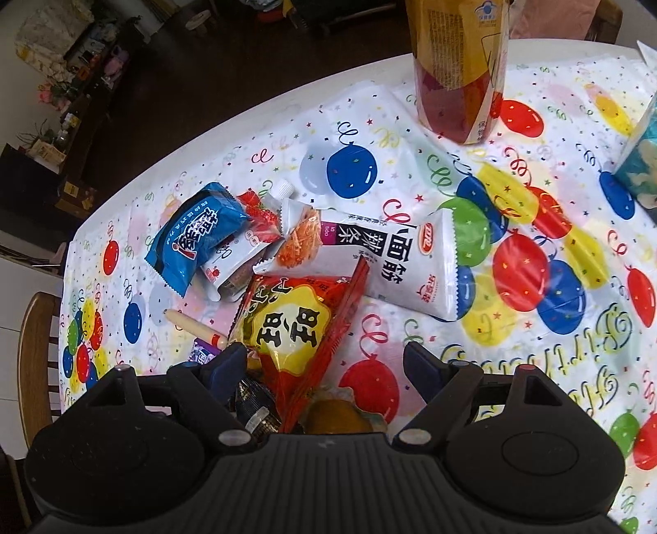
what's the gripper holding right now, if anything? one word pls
nothing

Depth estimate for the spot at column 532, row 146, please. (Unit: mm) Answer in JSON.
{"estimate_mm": 197}

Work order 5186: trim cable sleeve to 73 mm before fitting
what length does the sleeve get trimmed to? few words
73 mm

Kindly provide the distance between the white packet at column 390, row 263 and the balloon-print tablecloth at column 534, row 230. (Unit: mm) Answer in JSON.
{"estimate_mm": 110}

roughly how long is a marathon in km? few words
about 42.2 km

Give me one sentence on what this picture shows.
A black gripper faces a pile of colourful snack packets on a table covered with a birthday balloon tablecloth, with a dark floor and a wooden chair behind.

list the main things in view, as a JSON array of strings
["blue snack packet", "white snack packet", "red and yellow snack packet", "balloon-print tablecloth", "table", "wooden chair", "black gripper"]

